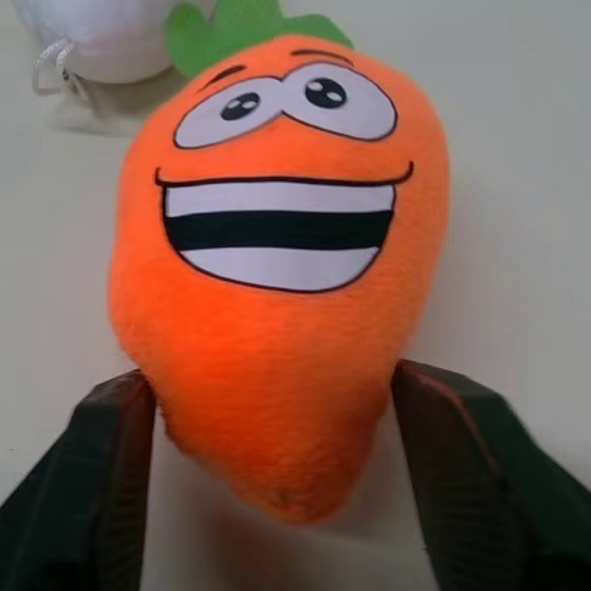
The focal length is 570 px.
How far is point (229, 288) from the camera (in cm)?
8.8
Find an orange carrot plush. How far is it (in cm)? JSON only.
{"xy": [287, 184], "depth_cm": 9.5}
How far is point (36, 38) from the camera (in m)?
0.16
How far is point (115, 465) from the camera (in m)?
0.07
